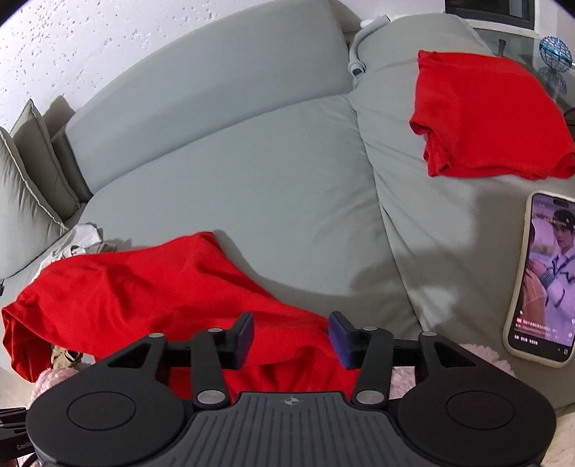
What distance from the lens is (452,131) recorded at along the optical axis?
24.3cm

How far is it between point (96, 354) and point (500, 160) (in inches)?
22.21

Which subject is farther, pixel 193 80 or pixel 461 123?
pixel 193 80

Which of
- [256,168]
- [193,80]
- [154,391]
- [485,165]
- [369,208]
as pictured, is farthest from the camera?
[193,80]

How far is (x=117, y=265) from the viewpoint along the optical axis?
1.276 ft

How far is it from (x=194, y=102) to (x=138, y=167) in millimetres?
271

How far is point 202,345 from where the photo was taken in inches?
3.19

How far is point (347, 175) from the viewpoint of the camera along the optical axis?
385mm

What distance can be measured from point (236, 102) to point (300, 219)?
400 mm

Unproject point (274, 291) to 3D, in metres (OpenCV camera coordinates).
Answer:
(-0.015, 0.066, 0.307)

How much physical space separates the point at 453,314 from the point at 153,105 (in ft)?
2.54

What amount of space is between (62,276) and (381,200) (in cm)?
52.9

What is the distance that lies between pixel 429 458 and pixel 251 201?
1.314ft

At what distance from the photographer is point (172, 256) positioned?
0.37m

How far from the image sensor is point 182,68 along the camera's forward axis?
0.55m

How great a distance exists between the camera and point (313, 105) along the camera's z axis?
0.53 meters

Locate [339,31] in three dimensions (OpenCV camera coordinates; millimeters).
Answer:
(113, -463, 482)

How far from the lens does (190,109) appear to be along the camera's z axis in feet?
1.99

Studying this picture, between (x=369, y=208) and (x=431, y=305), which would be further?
(x=369, y=208)

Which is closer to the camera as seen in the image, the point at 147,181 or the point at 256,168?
the point at 256,168

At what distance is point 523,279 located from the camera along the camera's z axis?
0.18 m

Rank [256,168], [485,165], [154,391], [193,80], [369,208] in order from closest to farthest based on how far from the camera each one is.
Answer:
[154,391]
[485,165]
[369,208]
[256,168]
[193,80]

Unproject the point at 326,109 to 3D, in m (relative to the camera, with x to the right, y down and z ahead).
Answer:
(0.078, -0.255, 0.510)
